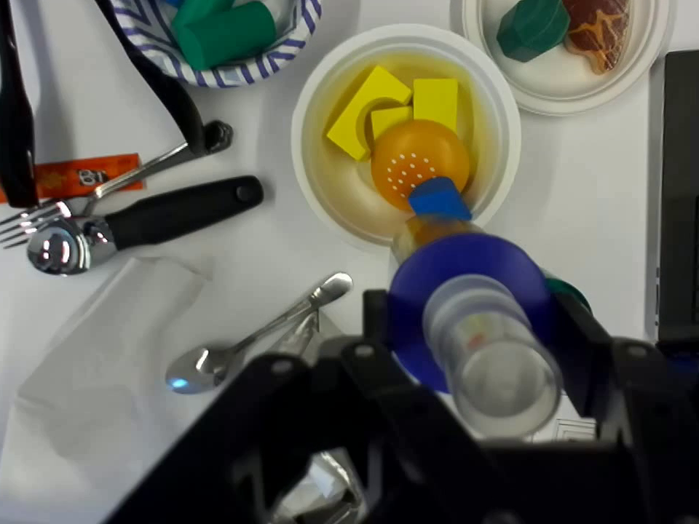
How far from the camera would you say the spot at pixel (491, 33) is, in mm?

About 396 mm.

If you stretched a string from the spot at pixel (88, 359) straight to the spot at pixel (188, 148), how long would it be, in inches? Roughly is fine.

About 7 in.

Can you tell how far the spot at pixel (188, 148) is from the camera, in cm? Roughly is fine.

About 42 cm.

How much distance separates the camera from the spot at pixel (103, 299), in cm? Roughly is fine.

About 36 cm.

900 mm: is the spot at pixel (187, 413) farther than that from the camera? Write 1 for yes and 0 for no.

0

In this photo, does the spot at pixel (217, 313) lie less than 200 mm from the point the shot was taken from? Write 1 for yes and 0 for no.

0

